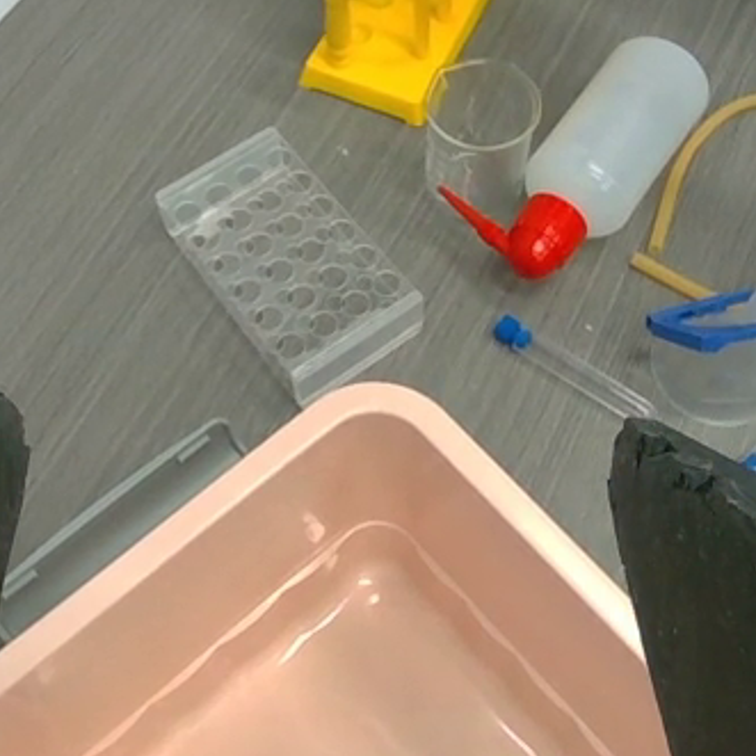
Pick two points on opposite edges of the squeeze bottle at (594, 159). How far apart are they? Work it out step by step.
Real size ≈ 5.9 cm
Opposite edges: (562, 118), (634, 209)
Size in the image = √((634 − 562)² + (209 − 118)²) = 116 px
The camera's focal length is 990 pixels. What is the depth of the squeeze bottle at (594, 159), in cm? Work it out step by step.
Depth = focal length × real size / size in the image = 990 × 5.9 / 116 = 50.4 cm
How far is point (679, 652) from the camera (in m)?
0.120
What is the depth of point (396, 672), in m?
0.427
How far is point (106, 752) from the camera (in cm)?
39.1
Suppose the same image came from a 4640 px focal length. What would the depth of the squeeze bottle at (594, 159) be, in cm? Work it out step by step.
Depth = focal length × real size / size in the image = 4640 × 5.9 / 116 = 236.0 cm
